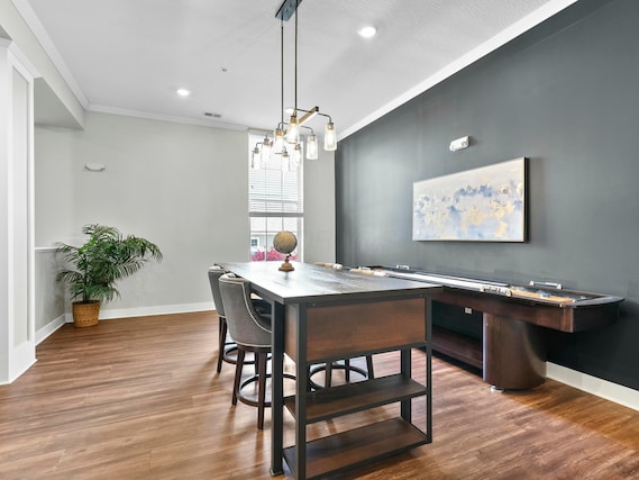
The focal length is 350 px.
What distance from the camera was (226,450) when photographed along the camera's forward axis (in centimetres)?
192

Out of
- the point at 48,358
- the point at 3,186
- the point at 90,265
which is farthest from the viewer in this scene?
the point at 90,265

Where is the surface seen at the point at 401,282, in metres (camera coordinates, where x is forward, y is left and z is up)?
(2.15, -0.51, -0.27)

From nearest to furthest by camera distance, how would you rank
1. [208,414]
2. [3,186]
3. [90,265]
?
[208,414], [3,186], [90,265]

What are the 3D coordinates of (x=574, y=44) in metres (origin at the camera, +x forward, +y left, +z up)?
(2.65, -1.97, 1.51)

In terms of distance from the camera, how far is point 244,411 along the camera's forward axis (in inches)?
92.4

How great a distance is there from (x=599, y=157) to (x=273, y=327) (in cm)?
261

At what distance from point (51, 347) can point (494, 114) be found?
16.8 ft

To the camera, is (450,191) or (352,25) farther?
(450,191)

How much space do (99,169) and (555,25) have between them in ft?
18.3

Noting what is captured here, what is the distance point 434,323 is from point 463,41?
296 cm

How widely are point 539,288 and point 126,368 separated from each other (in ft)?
11.9

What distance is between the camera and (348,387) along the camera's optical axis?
1.97 metres

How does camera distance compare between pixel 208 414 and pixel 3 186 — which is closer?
pixel 208 414

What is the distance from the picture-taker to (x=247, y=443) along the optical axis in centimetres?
199

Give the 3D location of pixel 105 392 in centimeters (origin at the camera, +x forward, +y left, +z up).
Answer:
(265, 162, -115)

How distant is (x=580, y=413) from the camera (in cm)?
229

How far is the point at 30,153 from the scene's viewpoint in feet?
10.7

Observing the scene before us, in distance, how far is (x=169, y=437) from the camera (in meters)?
2.04

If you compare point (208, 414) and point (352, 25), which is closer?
point (208, 414)

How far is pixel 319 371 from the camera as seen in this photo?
117 inches

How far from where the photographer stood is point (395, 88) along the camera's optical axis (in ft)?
14.4

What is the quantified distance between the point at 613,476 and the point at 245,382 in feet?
7.20
